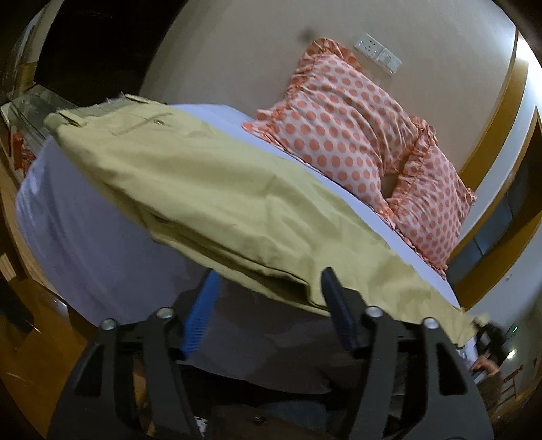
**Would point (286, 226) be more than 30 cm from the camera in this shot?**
Nope.

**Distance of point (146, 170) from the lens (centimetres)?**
13.5 cm.

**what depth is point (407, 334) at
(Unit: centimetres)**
6.1 cm.

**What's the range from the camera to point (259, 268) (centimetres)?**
13.7 cm.

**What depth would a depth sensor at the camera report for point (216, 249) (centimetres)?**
13.3 cm.

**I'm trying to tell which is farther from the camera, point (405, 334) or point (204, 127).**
Point (204, 127).

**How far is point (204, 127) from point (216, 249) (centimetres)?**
21.6 cm.

